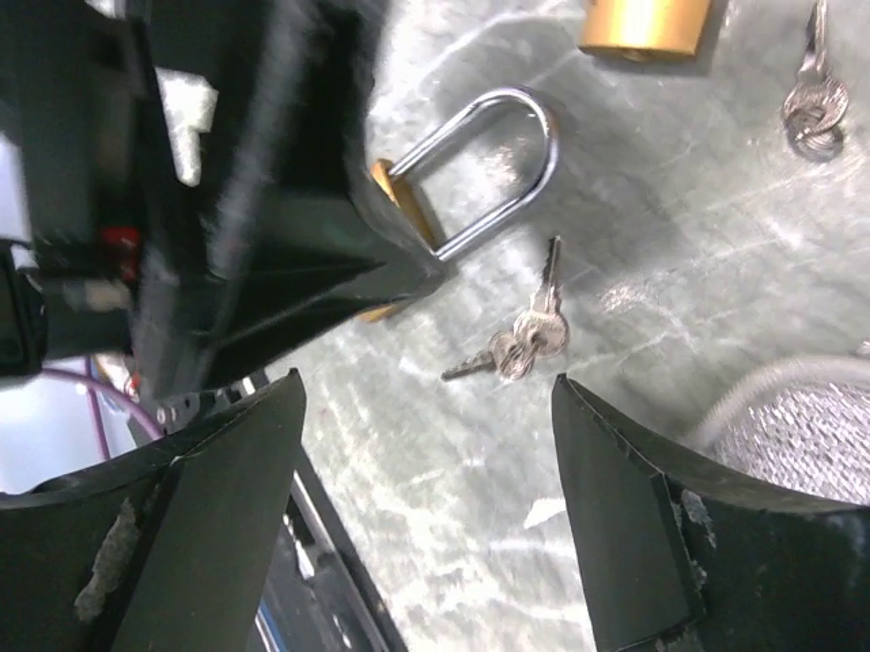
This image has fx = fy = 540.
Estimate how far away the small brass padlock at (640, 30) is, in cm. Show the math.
Actual size ≈ 3.6 cm
Edge pixels: (582, 30), (702, 30)
Size in the image = 702 - 582 = 120 px
Distance from the camera = focal length × actual size / size in the image = 540 × 3.6 / 120 = 16.2 cm
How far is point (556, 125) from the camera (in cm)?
19.1
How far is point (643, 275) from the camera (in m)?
0.179
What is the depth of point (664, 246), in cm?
17.4
